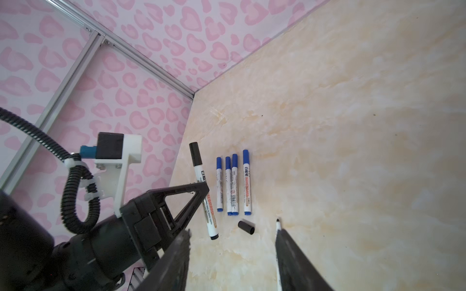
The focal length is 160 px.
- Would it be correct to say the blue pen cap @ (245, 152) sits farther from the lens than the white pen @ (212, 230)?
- yes
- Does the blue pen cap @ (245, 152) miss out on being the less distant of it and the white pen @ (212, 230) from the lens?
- yes
